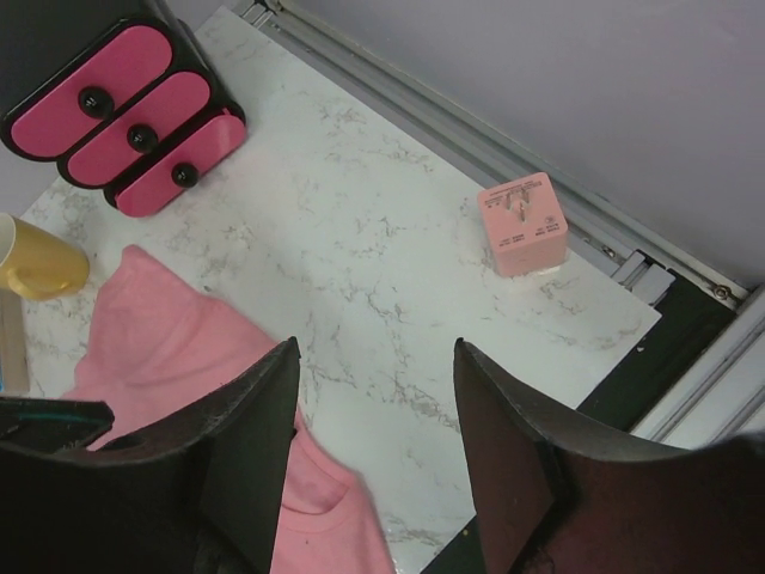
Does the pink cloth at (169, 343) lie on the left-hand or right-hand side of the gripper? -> Left
